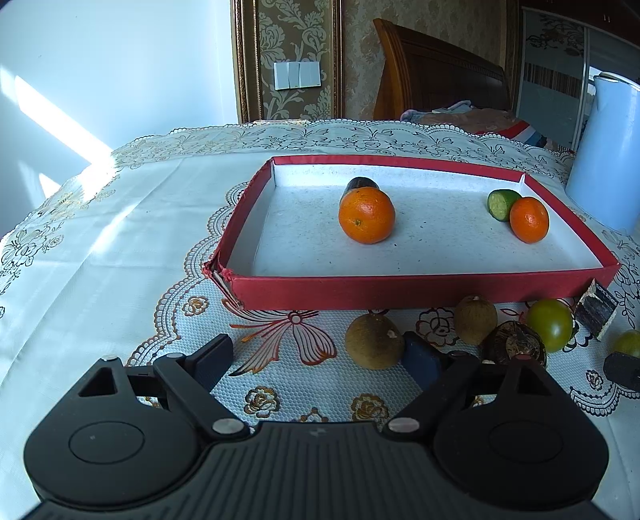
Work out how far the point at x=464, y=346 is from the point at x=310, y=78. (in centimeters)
94.3
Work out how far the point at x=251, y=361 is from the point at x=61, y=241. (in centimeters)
28.9
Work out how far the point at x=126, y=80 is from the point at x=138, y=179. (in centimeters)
47.3
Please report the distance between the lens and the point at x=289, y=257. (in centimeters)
22.1
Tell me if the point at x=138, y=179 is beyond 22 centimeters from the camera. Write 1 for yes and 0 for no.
1
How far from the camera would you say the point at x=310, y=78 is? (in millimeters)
831
